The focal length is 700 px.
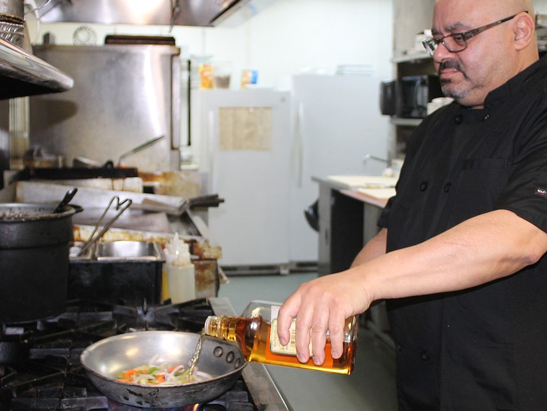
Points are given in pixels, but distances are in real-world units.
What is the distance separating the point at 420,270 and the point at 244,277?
5.68 m

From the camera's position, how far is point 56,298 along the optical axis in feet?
5.79

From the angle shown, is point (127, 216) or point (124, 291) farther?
point (127, 216)

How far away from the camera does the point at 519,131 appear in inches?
60.4

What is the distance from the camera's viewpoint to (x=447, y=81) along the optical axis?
1.71m

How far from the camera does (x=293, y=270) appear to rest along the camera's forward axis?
698 centimetres

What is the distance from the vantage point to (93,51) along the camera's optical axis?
4.59 meters

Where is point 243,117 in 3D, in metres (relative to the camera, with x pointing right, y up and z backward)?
(-0.29, 0.83, -6.65)

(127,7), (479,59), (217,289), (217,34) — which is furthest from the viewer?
(217,34)

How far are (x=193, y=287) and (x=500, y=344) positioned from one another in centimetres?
107

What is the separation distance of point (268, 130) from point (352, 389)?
3.26 metres

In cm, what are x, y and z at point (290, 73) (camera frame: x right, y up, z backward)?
(20, 150, -801)

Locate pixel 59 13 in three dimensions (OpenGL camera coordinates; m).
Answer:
(-1.43, 1.28, -4.76)

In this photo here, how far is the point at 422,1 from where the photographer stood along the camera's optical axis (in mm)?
5856

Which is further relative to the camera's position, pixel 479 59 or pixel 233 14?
pixel 233 14

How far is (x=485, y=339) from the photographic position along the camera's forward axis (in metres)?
1.53

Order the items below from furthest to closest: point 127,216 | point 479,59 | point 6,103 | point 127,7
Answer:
1. point 127,7
2. point 6,103
3. point 127,216
4. point 479,59

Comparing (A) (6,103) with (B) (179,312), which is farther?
(A) (6,103)

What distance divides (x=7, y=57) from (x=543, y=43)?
3.08 meters

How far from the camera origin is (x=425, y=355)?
5.46 ft

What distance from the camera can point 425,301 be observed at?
165cm

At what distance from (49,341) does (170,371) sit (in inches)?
16.1

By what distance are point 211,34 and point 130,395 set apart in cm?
718
